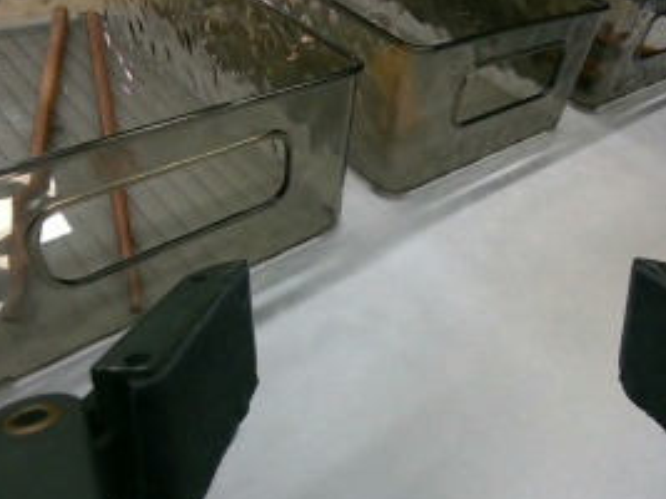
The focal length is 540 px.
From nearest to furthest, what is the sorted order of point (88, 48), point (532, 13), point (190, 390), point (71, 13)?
point (190, 390), point (532, 13), point (88, 48), point (71, 13)

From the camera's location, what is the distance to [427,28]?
0.402 metres

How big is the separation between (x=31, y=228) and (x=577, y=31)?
0.263 m

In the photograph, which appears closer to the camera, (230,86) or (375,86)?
(375,86)

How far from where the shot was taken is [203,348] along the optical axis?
7.7cm

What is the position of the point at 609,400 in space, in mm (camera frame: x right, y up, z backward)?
(102, -56, -189)

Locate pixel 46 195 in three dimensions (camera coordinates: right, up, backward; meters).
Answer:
(-0.073, 0.014, -0.148)

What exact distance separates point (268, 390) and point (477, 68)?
6.42 inches

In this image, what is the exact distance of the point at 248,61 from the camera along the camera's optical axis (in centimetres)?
25.6

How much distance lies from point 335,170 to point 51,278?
106mm

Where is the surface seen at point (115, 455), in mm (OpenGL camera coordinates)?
(-25, -24, -67)

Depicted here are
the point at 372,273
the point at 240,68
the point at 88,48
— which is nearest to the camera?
the point at 372,273

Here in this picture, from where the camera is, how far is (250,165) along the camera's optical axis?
19.3 centimetres

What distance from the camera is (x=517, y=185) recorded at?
28.3 cm

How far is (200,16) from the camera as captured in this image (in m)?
0.275

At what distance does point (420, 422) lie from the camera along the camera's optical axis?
178 millimetres

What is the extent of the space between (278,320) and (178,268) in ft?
0.132

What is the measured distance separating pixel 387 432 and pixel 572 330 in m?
0.092

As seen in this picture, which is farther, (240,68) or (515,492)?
(240,68)

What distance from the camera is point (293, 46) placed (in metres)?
0.223

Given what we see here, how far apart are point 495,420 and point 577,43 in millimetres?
212

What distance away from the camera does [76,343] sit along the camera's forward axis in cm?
18.5

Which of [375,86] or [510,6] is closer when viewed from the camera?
[375,86]
